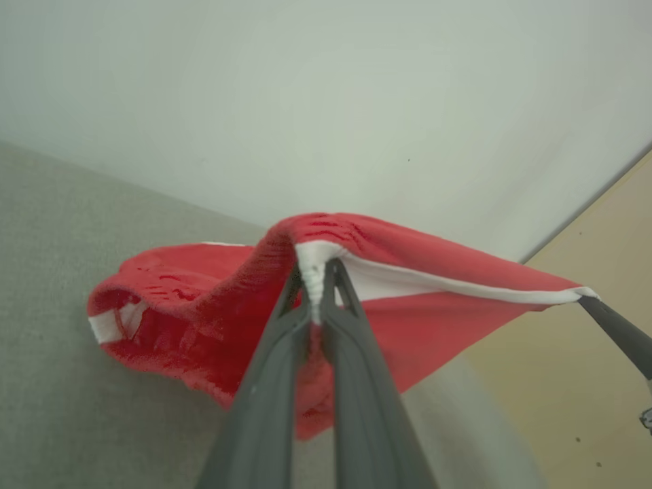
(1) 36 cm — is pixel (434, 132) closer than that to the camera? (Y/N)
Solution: N
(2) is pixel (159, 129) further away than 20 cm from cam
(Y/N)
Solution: Y
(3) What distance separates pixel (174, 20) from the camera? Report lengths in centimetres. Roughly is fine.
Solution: 42 cm
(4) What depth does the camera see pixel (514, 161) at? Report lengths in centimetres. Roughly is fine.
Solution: 86 cm
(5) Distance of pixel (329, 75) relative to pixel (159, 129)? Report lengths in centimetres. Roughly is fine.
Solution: 28 cm
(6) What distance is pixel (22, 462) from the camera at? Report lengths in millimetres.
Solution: 136 mm
